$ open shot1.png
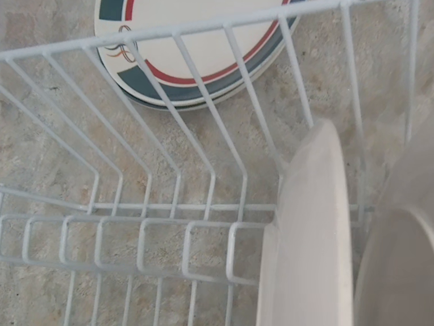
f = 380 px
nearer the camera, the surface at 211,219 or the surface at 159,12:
the surface at 211,219
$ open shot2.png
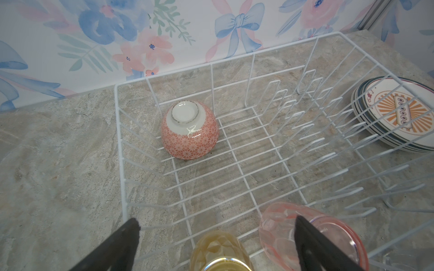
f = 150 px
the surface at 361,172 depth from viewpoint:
0.296 m
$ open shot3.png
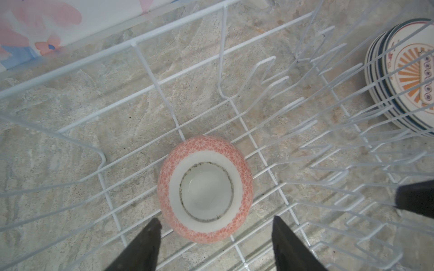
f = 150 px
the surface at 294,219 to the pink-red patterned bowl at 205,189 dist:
0.158 m
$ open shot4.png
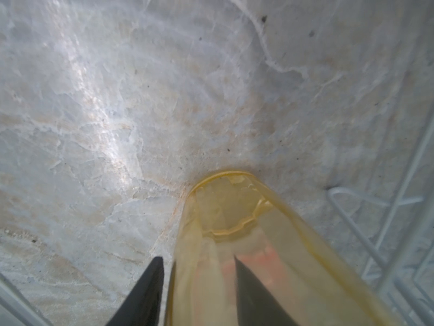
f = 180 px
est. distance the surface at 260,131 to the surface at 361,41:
0.064 m
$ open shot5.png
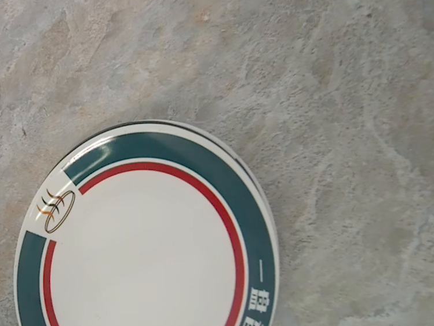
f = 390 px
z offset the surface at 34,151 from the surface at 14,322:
0.044 m
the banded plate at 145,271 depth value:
0.253 m
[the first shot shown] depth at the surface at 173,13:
0.329 m
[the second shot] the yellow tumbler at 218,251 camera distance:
0.160 m
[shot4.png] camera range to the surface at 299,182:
0.138 m
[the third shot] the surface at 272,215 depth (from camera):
0.212 m
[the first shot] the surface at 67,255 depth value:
0.332 m
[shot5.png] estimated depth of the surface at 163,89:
0.311 m
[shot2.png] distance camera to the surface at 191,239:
0.245 m
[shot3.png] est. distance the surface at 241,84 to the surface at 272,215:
0.190 m
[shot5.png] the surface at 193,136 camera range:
0.259 m
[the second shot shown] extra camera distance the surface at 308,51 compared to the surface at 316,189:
0.187 m
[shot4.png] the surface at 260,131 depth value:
0.114 m
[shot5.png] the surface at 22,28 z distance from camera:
0.364 m
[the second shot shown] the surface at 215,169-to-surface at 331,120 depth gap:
0.055 m
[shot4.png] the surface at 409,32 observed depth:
0.104 m
